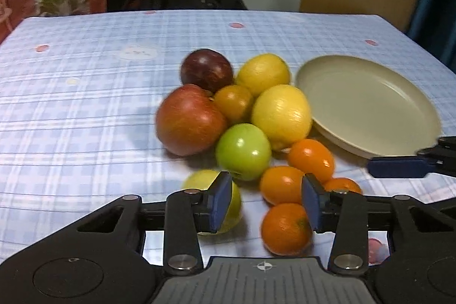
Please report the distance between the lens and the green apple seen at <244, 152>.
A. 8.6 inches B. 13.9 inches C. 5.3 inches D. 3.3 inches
A.
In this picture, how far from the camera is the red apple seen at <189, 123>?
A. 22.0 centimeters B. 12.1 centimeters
A.
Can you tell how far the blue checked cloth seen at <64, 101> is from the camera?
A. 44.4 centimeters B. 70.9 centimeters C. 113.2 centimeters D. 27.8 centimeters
D.
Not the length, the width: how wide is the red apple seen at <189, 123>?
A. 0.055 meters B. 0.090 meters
A.
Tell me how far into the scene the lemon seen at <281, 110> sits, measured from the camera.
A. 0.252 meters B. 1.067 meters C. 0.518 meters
A.
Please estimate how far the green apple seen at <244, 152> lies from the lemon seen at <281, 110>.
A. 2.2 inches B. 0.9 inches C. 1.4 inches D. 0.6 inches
A.
